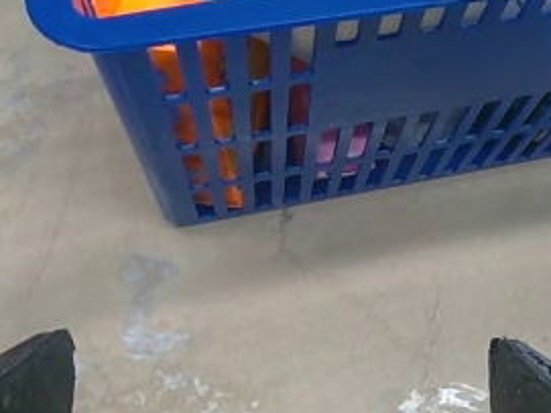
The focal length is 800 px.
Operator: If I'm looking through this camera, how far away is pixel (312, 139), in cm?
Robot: ~35.3 centimetres
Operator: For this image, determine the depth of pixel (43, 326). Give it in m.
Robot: ~0.402 metres
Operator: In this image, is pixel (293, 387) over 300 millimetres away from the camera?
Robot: yes
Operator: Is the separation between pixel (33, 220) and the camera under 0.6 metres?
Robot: yes
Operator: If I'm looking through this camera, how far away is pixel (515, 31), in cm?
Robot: ~30.4 centimetres
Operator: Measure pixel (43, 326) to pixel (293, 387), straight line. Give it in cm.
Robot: ~12.9 centimetres
